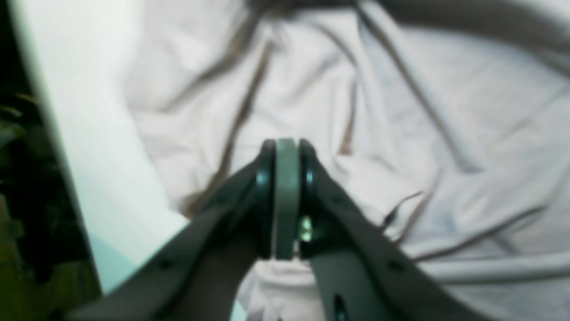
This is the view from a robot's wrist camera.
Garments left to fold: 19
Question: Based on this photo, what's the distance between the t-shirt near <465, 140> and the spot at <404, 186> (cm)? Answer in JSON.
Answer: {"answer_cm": 5.0}

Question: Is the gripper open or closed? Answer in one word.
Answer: Closed

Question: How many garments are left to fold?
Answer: There are 19 garments left to fold.

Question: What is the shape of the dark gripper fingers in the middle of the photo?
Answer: Long and narrow

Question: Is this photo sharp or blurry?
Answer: The photo is blurry, with soft edges throughout.

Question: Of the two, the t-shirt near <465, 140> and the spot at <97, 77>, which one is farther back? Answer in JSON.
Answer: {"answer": "spot at <97, 77>"}

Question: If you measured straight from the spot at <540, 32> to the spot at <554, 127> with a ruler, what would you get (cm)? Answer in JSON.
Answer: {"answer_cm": 6.0}

